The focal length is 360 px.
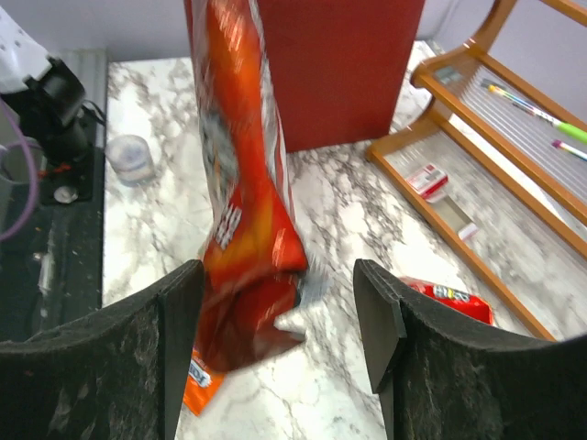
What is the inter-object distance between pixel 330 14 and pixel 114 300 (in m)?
0.43

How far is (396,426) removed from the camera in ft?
0.31

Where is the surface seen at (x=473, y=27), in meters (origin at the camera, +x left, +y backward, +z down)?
(-0.382, -0.764, -0.415)

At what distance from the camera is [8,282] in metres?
0.45

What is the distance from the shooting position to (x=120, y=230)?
50.6cm

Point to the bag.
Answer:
(243,183)

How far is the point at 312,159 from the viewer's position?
60.9 cm

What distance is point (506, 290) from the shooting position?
0.47 metres

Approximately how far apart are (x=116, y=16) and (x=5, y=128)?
0.29 meters

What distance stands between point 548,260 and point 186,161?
579mm

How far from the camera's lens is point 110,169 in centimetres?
56.5

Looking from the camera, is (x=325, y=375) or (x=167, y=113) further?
(x=167, y=113)

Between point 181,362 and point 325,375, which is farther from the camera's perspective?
point 325,375

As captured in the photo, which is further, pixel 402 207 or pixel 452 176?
pixel 452 176

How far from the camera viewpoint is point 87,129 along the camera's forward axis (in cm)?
59.9

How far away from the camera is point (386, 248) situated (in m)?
0.53

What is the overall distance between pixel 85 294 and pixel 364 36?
47.9 cm

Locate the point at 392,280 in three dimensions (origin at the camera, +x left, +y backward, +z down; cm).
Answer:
(-3.1, -11.5, 1.9)
